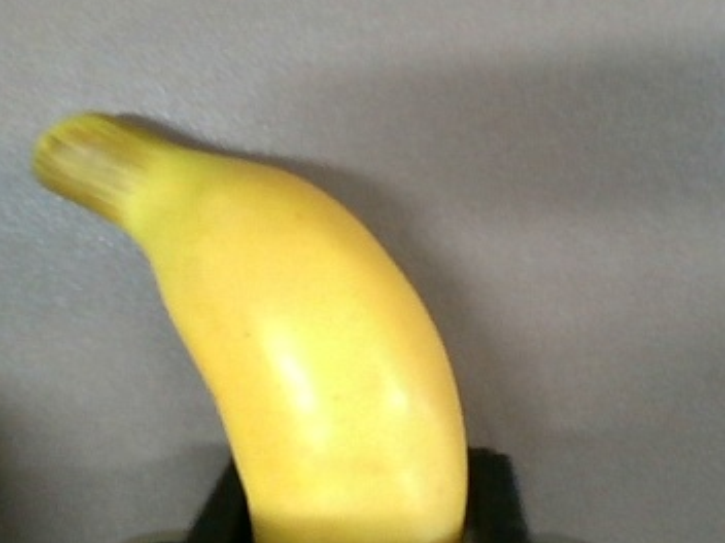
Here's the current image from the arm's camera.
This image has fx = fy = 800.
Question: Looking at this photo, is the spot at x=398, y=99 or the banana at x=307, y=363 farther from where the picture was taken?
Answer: spot at x=398, y=99

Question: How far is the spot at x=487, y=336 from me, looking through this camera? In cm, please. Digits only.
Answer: 15.4

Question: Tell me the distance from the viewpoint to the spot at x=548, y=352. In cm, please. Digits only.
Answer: 15.3

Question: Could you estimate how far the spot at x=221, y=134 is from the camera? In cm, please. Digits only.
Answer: 15.4

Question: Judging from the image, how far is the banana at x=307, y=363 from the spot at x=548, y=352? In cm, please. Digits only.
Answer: 5.3

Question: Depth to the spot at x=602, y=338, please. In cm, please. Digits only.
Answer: 15.1

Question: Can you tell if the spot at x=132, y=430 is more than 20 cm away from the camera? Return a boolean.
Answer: false

